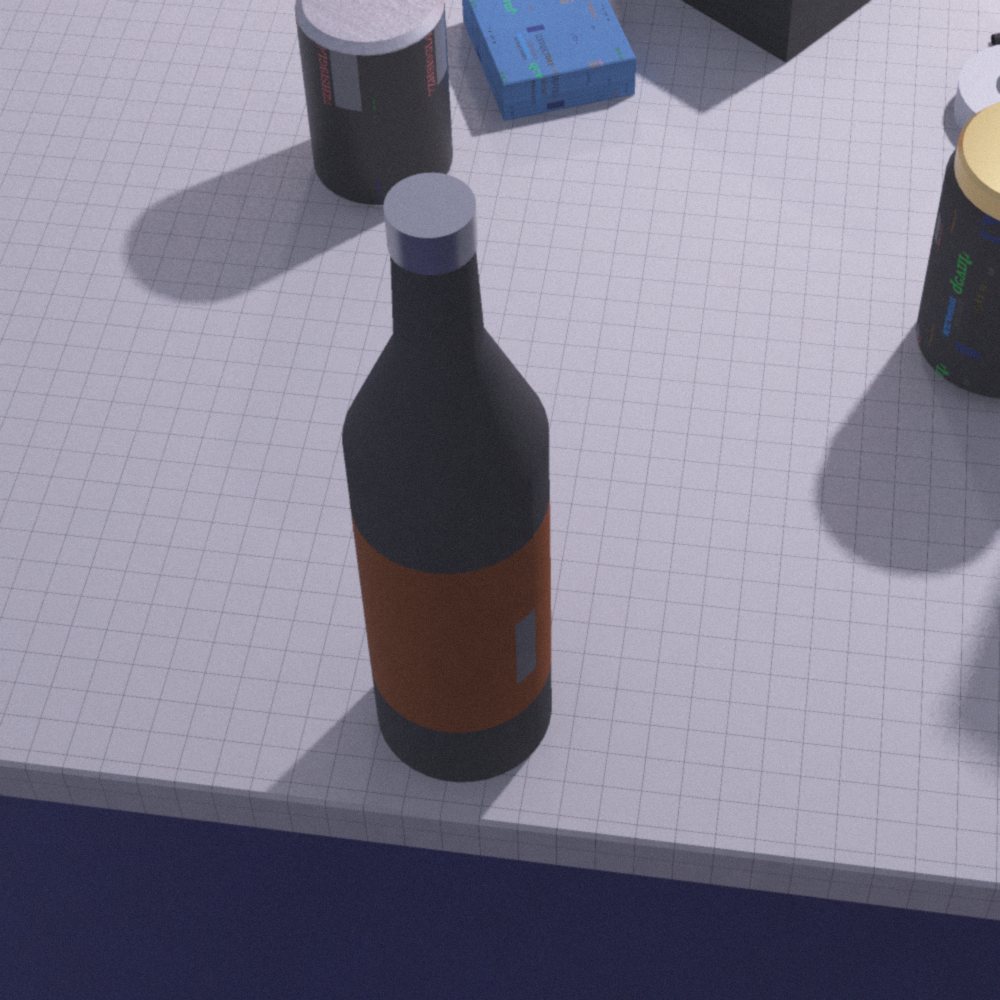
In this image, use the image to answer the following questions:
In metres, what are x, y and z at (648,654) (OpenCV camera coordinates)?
(0.065, 0.068, 0.947)

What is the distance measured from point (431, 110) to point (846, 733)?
385mm

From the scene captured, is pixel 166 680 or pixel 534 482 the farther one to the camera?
pixel 166 680

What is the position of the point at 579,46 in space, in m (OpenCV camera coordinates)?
(0.043, -0.244, 1.158)

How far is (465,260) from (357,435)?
0.097 metres

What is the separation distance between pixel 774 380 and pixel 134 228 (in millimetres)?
342

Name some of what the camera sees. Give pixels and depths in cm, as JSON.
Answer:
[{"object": "bottle", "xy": [450, 508], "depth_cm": 76.2}]

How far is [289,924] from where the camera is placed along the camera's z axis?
1.824 metres

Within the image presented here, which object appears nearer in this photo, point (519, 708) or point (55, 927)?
point (519, 708)

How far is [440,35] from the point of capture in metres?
1.059

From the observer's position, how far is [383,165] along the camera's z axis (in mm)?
1095

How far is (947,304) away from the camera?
100.1cm

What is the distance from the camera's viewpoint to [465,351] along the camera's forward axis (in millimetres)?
733

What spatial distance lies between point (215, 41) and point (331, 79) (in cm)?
17.7

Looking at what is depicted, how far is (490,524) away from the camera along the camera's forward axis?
77.3 centimetres

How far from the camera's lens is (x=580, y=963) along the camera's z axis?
5.889 ft

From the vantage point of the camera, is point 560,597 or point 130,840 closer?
point 560,597

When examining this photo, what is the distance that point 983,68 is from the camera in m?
1.150
